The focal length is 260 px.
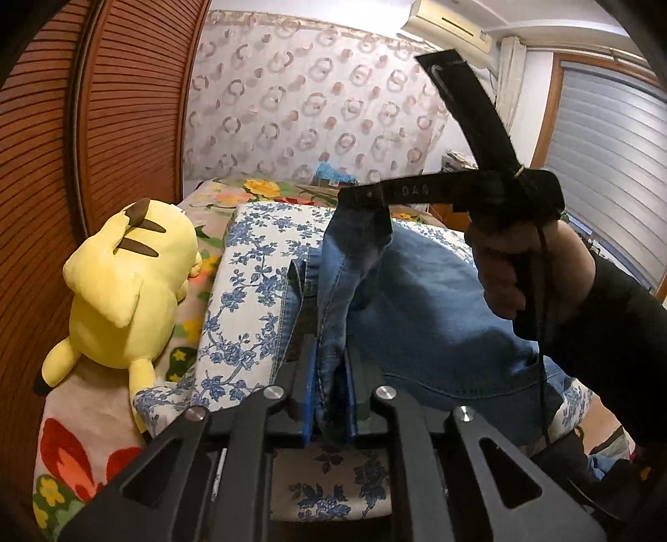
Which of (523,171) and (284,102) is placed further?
(284,102)

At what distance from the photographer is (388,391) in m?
0.08

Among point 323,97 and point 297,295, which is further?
point 323,97

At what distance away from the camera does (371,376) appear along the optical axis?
0.09m

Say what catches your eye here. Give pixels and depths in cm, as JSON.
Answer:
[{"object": "patterned curtain", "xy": [313, 104], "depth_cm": 170.5}, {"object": "yellow plush toy", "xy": [125, 292], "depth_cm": 30.2}]

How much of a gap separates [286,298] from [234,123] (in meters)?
2.02

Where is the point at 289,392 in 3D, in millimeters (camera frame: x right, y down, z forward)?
(-14, 38, 79)

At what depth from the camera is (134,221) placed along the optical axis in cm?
39.0

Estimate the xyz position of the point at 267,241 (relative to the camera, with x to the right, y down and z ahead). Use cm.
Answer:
(-9.1, -5.2, 35.3)

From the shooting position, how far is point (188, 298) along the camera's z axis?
0.53m

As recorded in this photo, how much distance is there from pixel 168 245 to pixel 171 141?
2.482 ft

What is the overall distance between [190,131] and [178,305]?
6.115ft

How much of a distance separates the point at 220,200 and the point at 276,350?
3.284 feet

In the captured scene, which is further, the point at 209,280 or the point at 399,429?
the point at 209,280

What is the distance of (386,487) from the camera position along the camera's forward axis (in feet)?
0.43

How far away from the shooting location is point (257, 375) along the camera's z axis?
0.19m

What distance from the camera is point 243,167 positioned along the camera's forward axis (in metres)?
1.91

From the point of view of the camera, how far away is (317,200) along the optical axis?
131.5 centimetres
